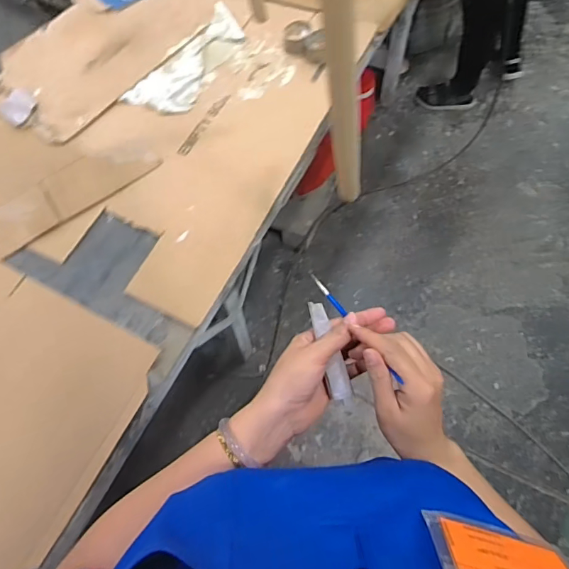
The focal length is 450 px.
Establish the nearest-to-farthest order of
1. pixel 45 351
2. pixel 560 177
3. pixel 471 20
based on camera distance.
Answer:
pixel 45 351
pixel 471 20
pixel 560 177

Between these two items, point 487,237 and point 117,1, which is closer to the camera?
point 117,1

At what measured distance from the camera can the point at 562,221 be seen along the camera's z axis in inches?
69.89

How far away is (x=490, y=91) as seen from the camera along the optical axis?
1.973 m

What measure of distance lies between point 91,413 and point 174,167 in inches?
25.28

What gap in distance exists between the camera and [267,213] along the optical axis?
108.9cm

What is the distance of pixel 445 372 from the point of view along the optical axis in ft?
5.049

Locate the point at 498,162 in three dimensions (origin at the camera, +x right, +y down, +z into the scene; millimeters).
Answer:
(893, -508, 1895)

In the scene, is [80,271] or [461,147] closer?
[80,271]

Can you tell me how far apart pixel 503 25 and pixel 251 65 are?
0.926m

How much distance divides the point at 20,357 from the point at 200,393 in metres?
0.679

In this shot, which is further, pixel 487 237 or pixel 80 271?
pixel 487 237

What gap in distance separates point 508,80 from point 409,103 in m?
0.433

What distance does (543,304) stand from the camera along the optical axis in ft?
5.269

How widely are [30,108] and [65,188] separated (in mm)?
314

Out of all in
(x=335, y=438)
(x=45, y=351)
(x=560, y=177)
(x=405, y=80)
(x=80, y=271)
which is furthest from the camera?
(x=405, y=80)

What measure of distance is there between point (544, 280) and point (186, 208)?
131.7 centimetres

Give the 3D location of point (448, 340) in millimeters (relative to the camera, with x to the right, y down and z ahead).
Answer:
(572, 194, 1581)

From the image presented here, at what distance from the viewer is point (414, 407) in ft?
1.400

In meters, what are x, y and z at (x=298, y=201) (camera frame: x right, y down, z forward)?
(0.054, -0.323, 1.759)

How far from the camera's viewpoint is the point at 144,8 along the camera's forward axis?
148.3cm

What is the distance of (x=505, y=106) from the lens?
201.6cm

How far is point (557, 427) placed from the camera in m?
1.426
